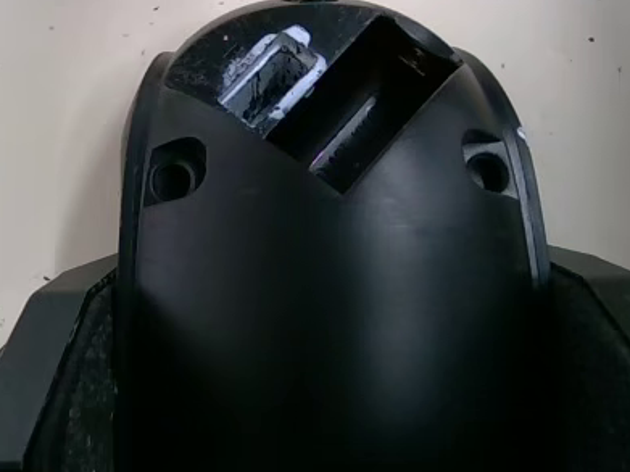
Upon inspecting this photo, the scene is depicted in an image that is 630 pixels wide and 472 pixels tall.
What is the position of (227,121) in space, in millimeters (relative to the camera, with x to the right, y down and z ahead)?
(-12, -16, 85)

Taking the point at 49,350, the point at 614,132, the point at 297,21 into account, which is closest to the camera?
the point at 49,350

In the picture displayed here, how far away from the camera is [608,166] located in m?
0.114

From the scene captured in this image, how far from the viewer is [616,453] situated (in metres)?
0.071

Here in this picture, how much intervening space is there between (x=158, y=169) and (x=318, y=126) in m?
0.023

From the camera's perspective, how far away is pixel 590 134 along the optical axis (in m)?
0.116

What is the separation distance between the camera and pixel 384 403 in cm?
7.8

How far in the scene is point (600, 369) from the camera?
0.074 meters

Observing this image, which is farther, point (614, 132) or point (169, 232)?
point (614, 132)

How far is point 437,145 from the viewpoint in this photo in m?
0.087

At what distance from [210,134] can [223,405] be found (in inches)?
1.39

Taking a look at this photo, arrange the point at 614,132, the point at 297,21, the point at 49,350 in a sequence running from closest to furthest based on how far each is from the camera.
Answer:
1. the point at 49,350
2. the point at 297,21
3. the point at 614,132

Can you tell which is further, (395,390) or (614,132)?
(614,132)

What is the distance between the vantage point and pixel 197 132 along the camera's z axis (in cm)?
8.5

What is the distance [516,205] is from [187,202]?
0.044m

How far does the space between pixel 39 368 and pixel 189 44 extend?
52mm

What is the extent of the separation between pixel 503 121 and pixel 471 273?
24 mm

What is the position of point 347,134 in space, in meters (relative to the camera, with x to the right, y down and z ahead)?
(0.004, -0.014, 0.087)

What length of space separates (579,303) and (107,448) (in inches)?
2.34

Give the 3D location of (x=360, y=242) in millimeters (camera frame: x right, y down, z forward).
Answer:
(6, 1, 81)

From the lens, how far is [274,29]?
0.296 ft

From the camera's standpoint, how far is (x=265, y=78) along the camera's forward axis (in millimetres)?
88

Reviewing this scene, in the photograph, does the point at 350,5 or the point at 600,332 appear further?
the point at 350,5
